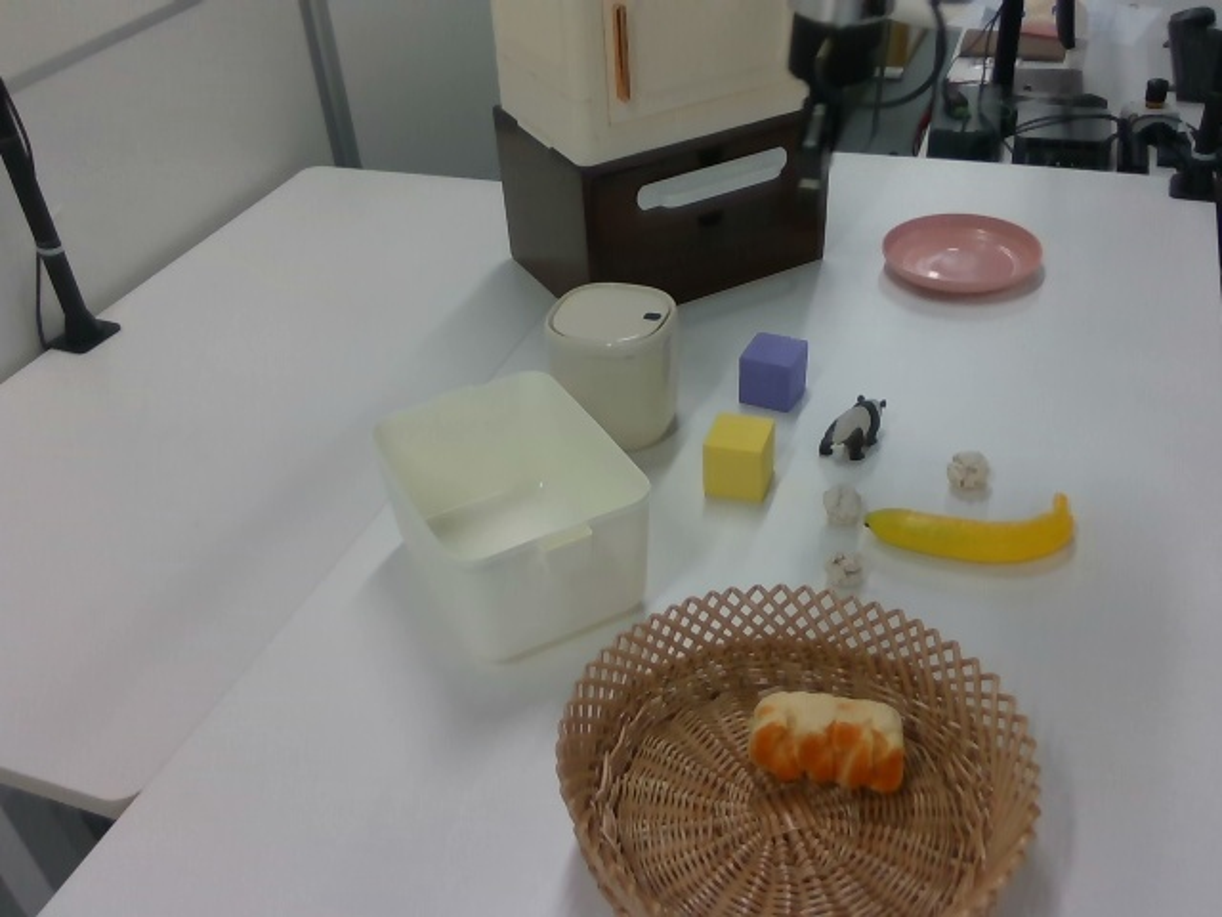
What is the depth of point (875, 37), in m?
0.946
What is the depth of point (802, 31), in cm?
94.7
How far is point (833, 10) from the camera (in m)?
0.915
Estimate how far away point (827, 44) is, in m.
0.943
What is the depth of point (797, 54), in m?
0.963
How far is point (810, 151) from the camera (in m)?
0.982
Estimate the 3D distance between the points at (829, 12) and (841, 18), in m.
0.010
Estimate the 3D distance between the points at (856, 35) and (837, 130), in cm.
9.0
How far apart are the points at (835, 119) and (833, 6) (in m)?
0.107
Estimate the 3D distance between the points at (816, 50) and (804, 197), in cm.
14.6
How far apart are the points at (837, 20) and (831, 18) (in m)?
0.005
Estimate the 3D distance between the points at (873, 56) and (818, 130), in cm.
7.3
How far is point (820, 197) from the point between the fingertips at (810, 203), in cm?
1.6
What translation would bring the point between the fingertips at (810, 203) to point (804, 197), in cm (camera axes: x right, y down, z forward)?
-0.8, -0.1, -1.7
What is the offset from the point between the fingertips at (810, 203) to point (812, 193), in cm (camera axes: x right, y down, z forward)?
-0.2, -0.4, -2.2
